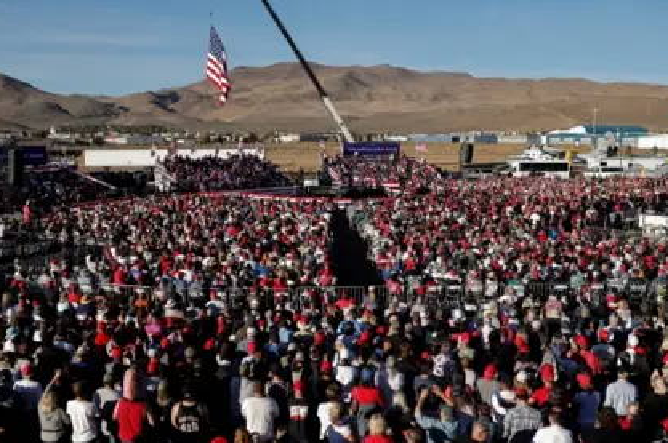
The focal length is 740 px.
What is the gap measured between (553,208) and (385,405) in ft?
76.3

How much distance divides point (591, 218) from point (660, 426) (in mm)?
22306

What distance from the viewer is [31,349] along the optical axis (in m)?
9.67

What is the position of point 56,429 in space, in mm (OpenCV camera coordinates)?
(-2938, 2206, 7651)

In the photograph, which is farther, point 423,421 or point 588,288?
point 588,288

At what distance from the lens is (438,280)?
1685 centimetres

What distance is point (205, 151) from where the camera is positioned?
66.0 metres

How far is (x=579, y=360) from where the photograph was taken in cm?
947

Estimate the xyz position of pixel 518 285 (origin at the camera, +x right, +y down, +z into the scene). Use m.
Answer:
(3.88, 1.35, 15.48)

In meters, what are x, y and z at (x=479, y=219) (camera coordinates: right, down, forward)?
(5.35, -0.05, 27.13)

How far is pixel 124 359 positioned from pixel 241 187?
4230cm

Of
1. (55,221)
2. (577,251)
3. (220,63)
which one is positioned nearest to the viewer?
(577,251)

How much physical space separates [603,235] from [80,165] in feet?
164

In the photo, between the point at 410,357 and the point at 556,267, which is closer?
the point at 410,357

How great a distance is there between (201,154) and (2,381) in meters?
56.4

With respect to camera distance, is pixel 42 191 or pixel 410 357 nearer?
pixel 410 357

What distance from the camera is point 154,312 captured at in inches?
482

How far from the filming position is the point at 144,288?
15676 millimetres

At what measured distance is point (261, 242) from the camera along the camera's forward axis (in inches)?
816

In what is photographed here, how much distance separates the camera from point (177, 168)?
2033 inches

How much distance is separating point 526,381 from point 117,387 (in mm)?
4714

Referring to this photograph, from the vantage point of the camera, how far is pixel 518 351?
10062mm

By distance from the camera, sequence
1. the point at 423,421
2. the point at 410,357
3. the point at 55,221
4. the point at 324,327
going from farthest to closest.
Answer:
the point at 55,221
the point at 324,327
the point at 410,357
the point at 423,421
